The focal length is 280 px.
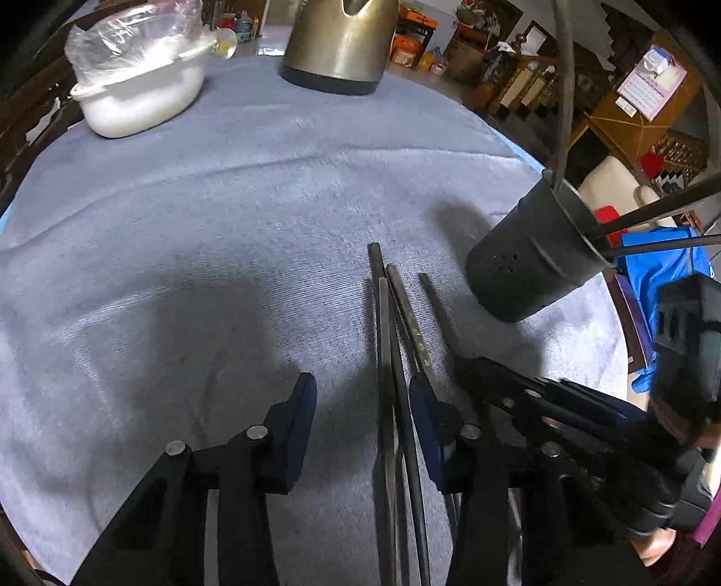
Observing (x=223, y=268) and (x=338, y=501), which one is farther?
(x=223, y=268)

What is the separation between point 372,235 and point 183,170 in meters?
0.169

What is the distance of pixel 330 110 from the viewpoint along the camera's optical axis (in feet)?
0.896

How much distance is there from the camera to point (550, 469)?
0.056 meters

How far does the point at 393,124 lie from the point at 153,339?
0.347m

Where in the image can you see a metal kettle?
(343, 41)

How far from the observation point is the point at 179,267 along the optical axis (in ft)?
0.471

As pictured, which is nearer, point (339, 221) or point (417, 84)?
point (339, 221)

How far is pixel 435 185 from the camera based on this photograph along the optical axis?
0.255 m

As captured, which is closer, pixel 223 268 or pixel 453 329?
pixel 223 268

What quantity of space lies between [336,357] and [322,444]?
0.048 m

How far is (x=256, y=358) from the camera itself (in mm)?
138

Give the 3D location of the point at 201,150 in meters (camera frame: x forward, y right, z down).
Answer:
(0.189, -0.143, -0.144)

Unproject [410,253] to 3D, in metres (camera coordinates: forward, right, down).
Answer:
(0.201, 0.038, -0.042)

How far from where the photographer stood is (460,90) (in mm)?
2812

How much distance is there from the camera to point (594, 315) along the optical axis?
26.3 cm

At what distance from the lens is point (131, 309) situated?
12.3 cm

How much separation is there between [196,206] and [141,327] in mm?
95
